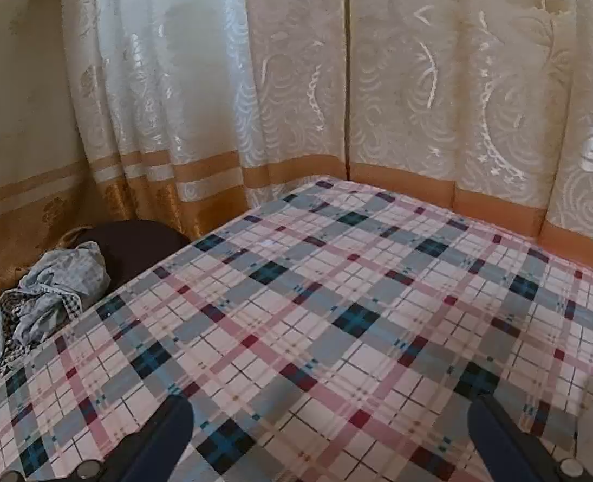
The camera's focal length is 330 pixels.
Operator: Using depth, how far is the surface at column 273, row 92 from the surface at column 468, row 77? Use centimeters. No need to be exact.
Robot: 22
Operator: Of the two, the surface at column 234, row 344 and the surface at column 468, row 77, which is closest to the camera?
Robot: surface at column 234, row 344
Operator: Distance of the surface at column 82, row 328 from the lens? Use centimeters. No need to be exact.
Robot: 22
Operator: Determine whether the surface at column 219, row 316 or the surface at column 273, row 92 is closer to the camera.
Robot: surface at column 219, row 316
Operator: Is the separation between the surface at column 348, row 466 and the camera under 10cm?
Robot: No
Operator: Looking at this photo, what's the depth of the surface at column 489, row 255? Use centimeters. No need to be exact.
Robot: 24
Operator: How far are the surface at column 234, row 344 and the surface at column 348, row 466 from each other? Use centimeters. No need to be exact.
Robot: 10
